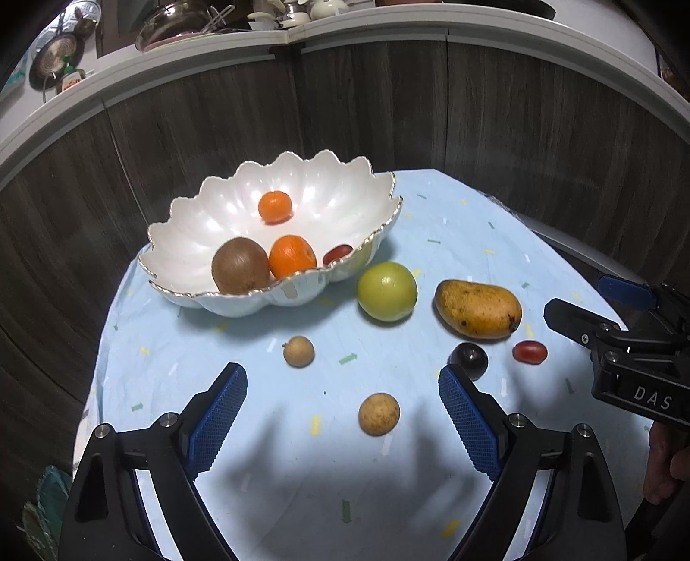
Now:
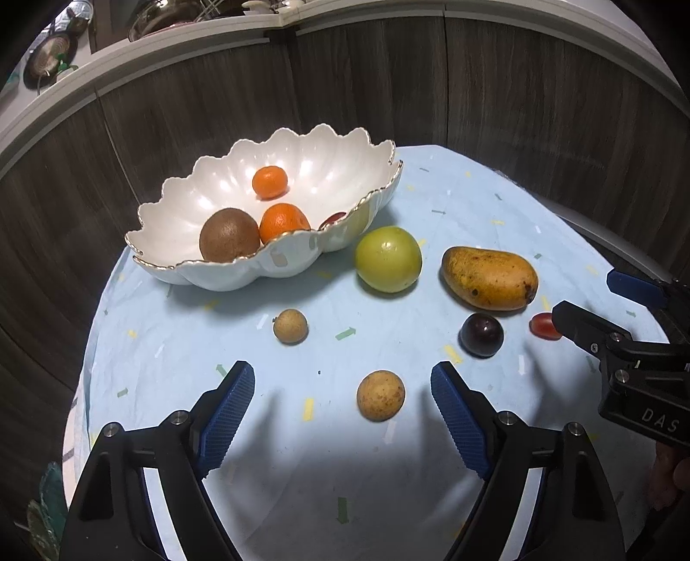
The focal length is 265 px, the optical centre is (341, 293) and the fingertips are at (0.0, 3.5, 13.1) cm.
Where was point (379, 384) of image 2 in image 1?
[378, 405]
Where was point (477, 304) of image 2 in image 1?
[465, 333]
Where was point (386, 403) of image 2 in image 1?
[384, 421]
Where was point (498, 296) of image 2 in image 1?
[484, 327]
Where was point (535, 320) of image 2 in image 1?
[518, 347]
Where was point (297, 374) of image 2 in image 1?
[305, 394]
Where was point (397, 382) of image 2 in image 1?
[393, 403]
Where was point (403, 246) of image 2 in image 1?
[401, 282]
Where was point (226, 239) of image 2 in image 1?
[240, 270]
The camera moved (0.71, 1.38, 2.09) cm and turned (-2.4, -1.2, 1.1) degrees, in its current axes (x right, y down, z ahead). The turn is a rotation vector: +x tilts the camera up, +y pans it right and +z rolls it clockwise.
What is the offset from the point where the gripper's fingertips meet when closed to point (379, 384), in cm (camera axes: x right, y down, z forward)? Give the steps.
Same point in image 1: (378, 405)
Lens distortion: small
With the camera's turn undone = (378, 405) rotated by (2.4, 1.2, -1.1) degrees = (385, 392)
Disparity in y = 392 - 384 = 8 px, too small to triangulate
Depth by eye: about 12.9 cm
Right of the camera: about 1.9 cm
Down from the camera: about 4.6 cm
Offset = (right, down, depth) - fingertips = (1.9, 4.6, 12.9) - (0.0, 3.5, 13.1) = (1.9, 1.1, -0.2) cm
Between the fingers? maybe
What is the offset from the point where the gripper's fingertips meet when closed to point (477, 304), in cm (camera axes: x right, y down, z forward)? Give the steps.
Same point in image 1: (465, 333)
Lens distortion: too large to triangulate
Depth by eye: about 16.4 cm
Right of the camera: about 9.2 cm
Down from the camera: about 0.8 cm
Offset = (right, down, depth) - fingertips = (9.2, 0.8, 16.4) - (0.0, 3.5, 13.1) = (9.2, -2.7, 3.3) cm
Between the fingers? no
